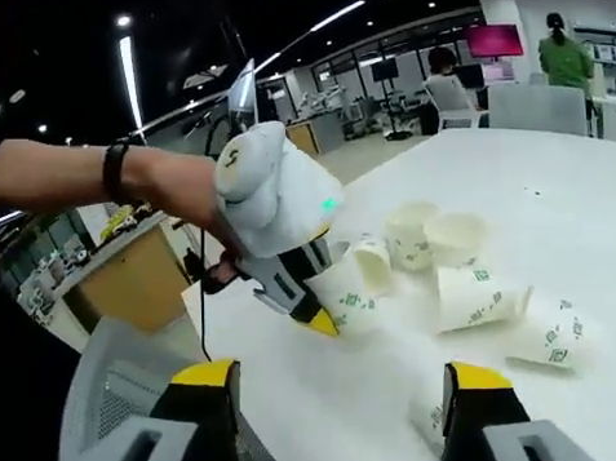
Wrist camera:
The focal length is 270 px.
Of the surface at (x=473, y=200) and the cup at (x=431, y=419), the one in front from the camera's view is the cup at (x=431, y=419).
The distance between the lens and the surface at (x=354, y=4) is 113.0 inches.
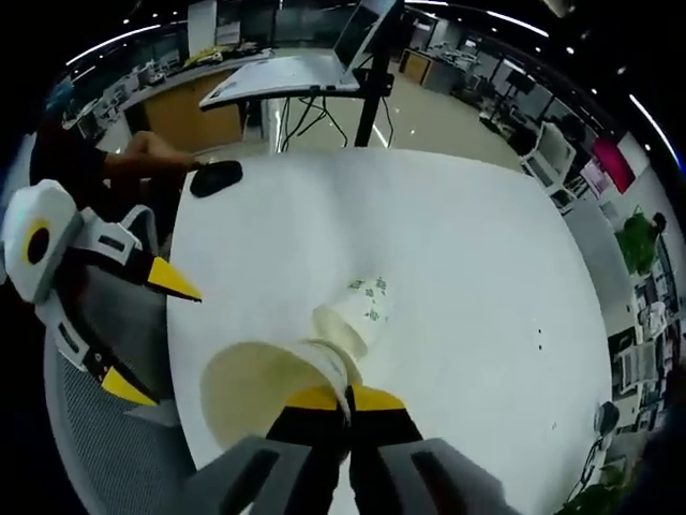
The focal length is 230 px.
Of the surface at (x=284, y=191) and the surface at (x=154, y=261), the one in front from the camera's view is the surface at (x=154, y=261).
The distance between the lens and the surface at (x=284, y=134) is 58.6 inches.
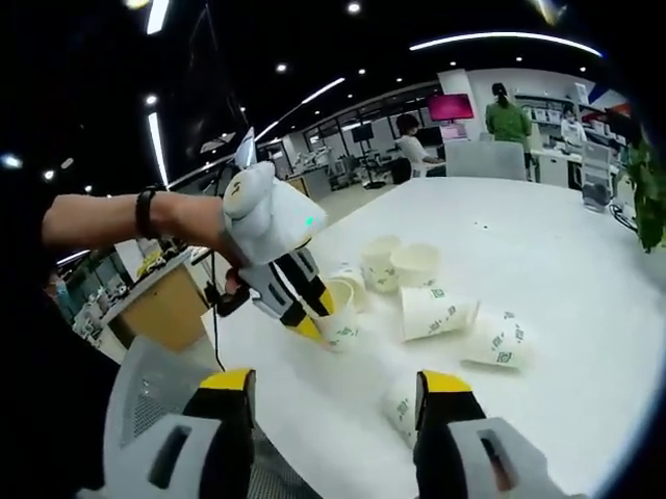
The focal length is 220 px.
Of the cup at (x=401, y=406) and the surface at (x=389, y=379), the one in front from the camera's view is the cup at (x=401, y=406).
The distance between the lens and the surface at (x=407, y=120) is 65.7 inches.
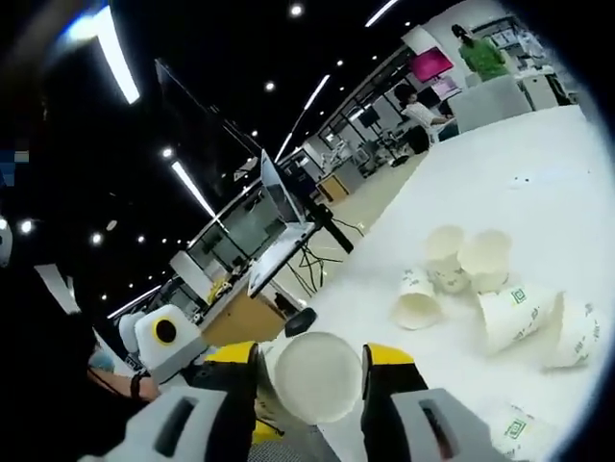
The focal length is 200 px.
Of the surface at (x=416, y=152) and the surface at (x=309, y=186), the one in front from the camera's view is the surface at (x=416, y=152).
The distance between the lens and the surface at (x=364, y=227) is 98.2 inches.
